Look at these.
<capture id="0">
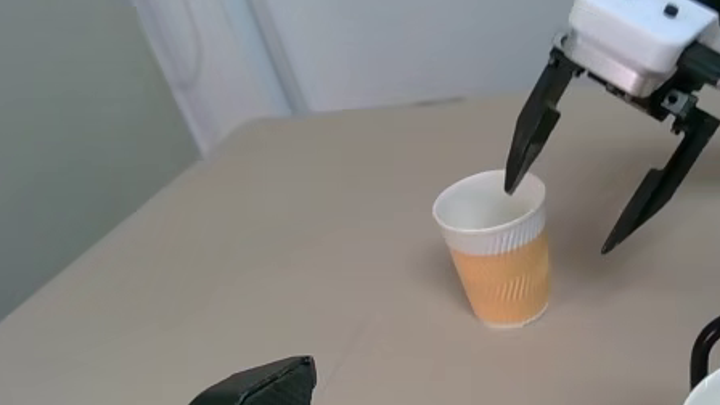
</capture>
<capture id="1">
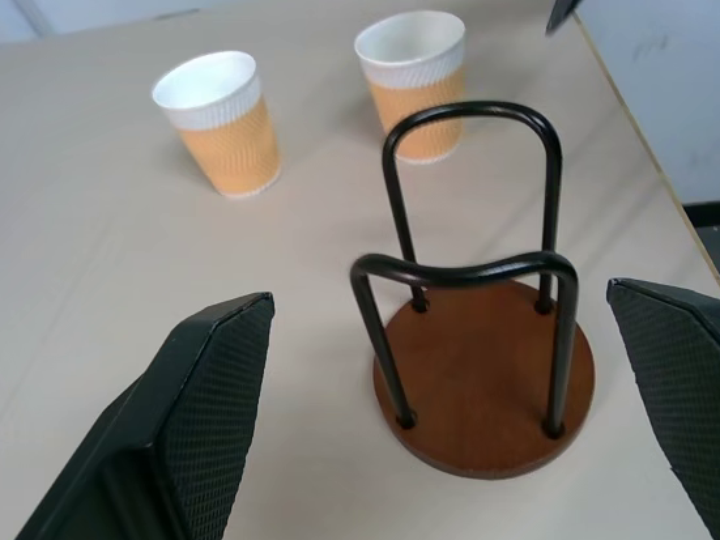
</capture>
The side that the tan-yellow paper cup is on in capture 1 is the left.
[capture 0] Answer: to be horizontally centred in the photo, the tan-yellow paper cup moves left.
